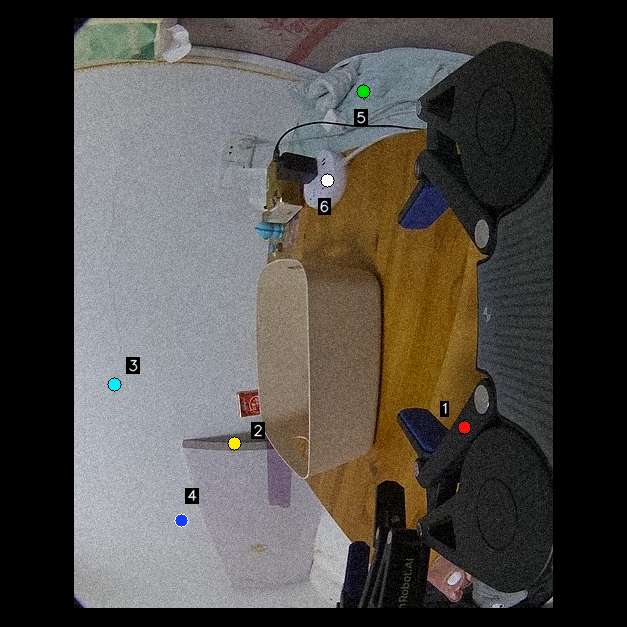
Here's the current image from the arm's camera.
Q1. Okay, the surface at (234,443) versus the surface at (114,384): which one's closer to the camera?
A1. The surface at (114,384) is nearer the lens.

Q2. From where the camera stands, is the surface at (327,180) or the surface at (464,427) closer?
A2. It's the surface at (464,427).

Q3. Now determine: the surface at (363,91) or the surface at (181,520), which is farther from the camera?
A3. The surface at (181,520) sits farther back.

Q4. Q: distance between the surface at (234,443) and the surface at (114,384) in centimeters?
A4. About 44.8 cm.

